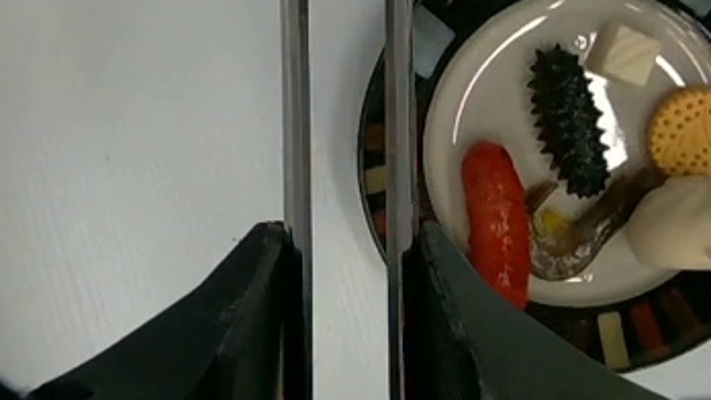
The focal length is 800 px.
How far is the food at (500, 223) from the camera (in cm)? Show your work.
Real span ≈ 2.7 cm
Edges: (471, 227), (528, 221)
Span in the image = √((528 − 471)² + (227 − 221)²) = 57 px
Distance from the camera = focal length × real span ÷ span in the image = 800 × 2.7 ÷ 57 = 37.9 cm
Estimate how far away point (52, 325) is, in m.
0.413
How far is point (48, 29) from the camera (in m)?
0.394
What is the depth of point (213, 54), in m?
0.397
